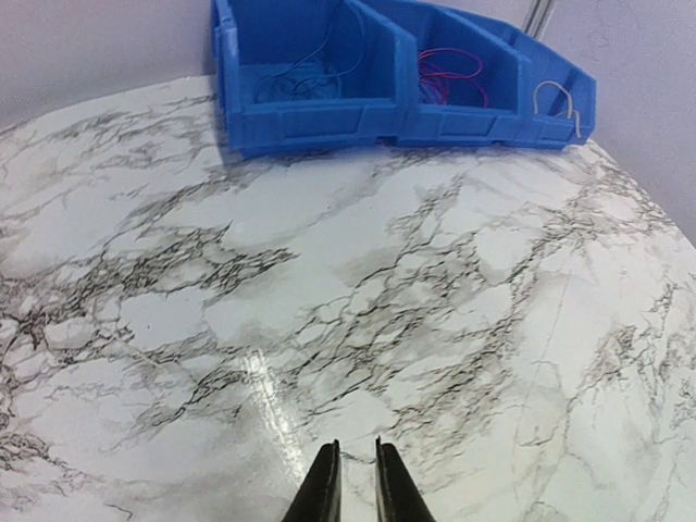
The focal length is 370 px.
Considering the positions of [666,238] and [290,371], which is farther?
[666,238]

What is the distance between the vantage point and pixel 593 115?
392 millimetres

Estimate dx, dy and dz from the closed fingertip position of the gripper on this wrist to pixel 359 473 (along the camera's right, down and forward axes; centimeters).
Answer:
(0.1, 5.4, 7.8)

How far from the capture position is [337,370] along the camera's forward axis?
206 millimetres

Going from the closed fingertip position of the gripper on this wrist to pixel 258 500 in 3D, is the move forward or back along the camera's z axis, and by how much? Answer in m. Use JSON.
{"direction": "forward", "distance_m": 0.061}

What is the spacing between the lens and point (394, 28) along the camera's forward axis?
27.2 centimetres

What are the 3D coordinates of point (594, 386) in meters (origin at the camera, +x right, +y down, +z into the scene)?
(0.178, 0.088, 0.224)

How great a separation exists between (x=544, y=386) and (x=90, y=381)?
288 millimetres

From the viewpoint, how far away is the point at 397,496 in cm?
6.5

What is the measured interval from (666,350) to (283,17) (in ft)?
1.844

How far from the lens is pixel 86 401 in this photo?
161mm

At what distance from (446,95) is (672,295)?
380mm

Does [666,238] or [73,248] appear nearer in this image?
[73,248]

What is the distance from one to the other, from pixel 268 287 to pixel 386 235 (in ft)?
0.327

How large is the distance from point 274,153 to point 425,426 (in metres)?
0.253

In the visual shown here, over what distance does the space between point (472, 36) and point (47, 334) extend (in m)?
0.511

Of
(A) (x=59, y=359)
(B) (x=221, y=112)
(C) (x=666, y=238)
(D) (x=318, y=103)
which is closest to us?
(A) (x=59, y=359)

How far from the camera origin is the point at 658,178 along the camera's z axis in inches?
17.85

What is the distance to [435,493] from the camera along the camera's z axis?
170 millimetres

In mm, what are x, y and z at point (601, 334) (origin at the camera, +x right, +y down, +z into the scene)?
(206, 55, 256)

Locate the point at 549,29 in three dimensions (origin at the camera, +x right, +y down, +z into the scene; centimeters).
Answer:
(38.7, -47.4, 55.4)

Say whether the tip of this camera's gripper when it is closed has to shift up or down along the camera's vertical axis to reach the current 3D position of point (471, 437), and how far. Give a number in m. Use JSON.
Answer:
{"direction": "down", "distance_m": 0.046}

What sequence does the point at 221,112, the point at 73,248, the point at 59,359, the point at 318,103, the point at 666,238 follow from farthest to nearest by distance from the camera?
the point at 666,238 > the point at 221,112 > the point at 318,103 > the point at 73,248 > the point at 59,359

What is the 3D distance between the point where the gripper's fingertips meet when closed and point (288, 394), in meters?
0.107

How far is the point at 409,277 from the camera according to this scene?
256 millimetres

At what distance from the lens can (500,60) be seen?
343mm
